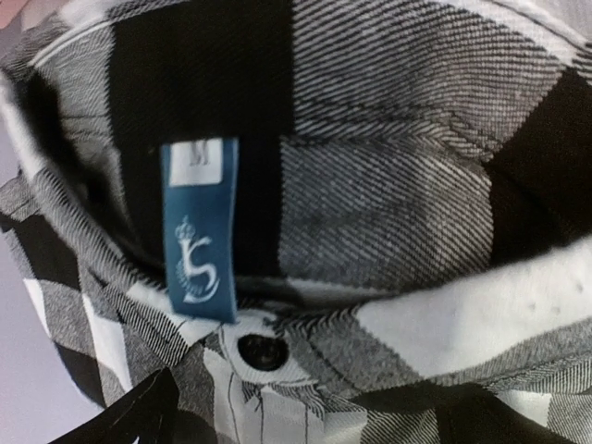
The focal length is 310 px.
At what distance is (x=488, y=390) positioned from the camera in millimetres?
66

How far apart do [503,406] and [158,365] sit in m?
0.097

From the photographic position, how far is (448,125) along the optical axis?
2.01 inches

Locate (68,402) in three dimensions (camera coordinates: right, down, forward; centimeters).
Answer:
(-17.1, 12.8, 16.0)

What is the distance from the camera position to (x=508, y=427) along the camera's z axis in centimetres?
5.2

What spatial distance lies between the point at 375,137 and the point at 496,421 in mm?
72

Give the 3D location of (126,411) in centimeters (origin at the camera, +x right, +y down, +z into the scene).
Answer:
(-4.6, 4.8, 6.3)

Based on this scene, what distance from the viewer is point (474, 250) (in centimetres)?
5.3

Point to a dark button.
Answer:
[264, 351]

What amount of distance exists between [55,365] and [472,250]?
0.812 feet

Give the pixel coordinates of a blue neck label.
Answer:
[199, 231]

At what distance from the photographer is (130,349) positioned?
0.080 meters

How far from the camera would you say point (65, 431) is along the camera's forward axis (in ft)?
0.497

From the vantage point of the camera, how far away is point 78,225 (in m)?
0.069

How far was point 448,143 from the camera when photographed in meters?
0.052
